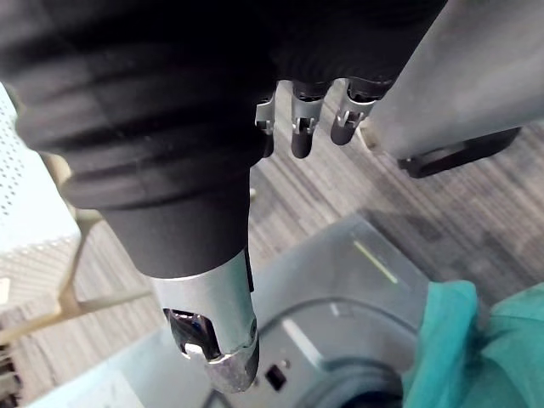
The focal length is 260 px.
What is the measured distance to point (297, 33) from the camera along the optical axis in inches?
2.48

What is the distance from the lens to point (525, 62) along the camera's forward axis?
13.7 centimetres

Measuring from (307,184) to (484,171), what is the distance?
335 mm

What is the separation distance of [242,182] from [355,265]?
398 mm

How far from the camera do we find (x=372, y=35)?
0.071 meters

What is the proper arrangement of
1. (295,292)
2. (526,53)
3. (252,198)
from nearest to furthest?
(526,53), (295,292), (252,198)

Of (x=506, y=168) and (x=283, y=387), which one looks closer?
(x=283, y=387)

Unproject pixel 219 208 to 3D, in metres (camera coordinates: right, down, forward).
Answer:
(-0.011, -0.001, 0.060)

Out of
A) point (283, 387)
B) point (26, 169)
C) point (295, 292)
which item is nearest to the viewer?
point (283, 387)

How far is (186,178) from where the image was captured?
0.053 metres

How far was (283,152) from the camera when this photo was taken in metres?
0.653

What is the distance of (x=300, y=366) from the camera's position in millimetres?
258

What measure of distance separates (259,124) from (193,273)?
9.0 cm

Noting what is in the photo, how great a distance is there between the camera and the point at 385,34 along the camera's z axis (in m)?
0.072

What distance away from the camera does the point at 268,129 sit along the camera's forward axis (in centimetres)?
14.1

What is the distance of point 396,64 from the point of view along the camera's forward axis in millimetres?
86

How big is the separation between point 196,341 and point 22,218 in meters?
0.473

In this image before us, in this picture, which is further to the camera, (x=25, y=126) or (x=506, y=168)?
(x=506, y=168)

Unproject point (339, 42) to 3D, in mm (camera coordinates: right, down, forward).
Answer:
(21, -47, 71)

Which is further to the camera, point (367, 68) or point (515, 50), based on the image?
point (515, 50)

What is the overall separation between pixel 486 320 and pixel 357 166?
41.7 centimetres

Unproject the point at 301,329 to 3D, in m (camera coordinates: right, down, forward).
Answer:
(0.041, 0.130, 0.289)

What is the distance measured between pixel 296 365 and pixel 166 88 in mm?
277
